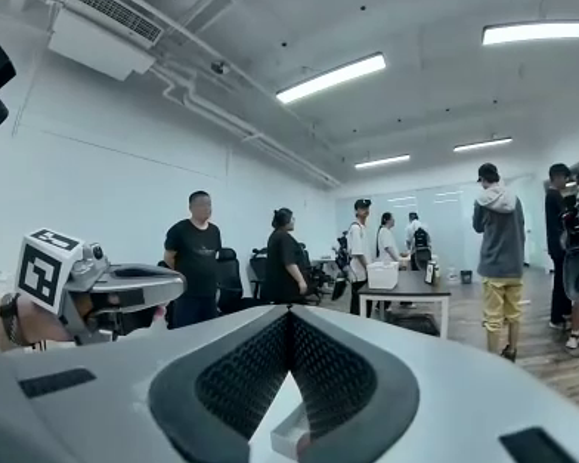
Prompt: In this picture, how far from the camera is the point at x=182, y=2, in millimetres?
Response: 1365 mm

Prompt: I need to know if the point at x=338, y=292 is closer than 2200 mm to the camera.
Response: nope

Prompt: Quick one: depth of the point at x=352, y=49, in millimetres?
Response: 2356 mm

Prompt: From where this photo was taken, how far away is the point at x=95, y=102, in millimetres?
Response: 1682 mm

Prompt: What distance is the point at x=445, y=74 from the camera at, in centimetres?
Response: 266.8 cm

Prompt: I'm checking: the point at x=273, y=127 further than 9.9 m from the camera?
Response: nope

